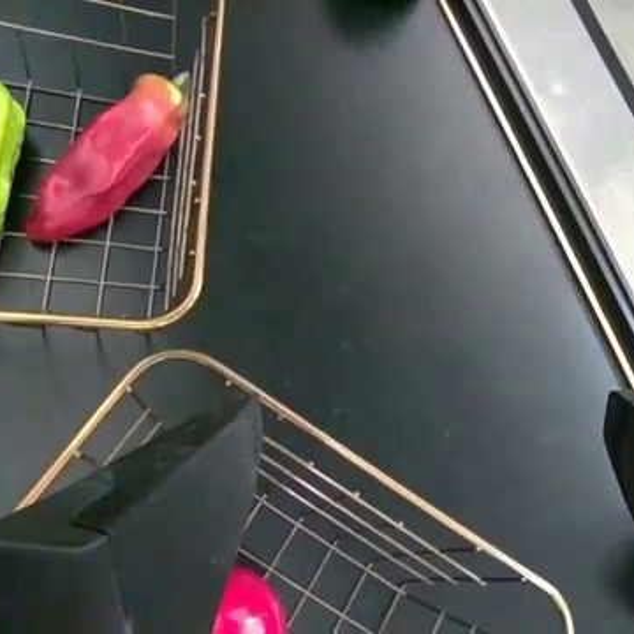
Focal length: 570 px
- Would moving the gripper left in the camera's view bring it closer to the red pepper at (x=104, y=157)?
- Yes
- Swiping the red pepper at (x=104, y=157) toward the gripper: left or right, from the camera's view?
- Right
